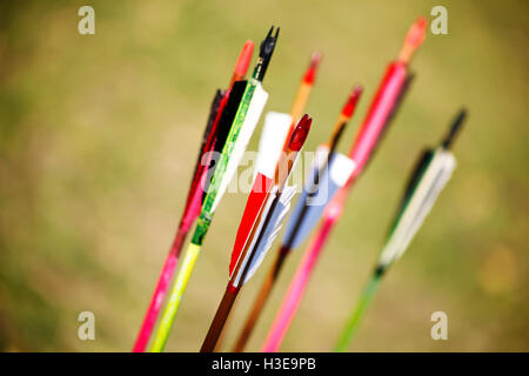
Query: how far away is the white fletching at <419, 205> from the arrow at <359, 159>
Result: approx 6.0 centimeters
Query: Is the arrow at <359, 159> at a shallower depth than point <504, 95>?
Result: yes
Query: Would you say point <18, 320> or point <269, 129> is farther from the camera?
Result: It's point <18, 320>.
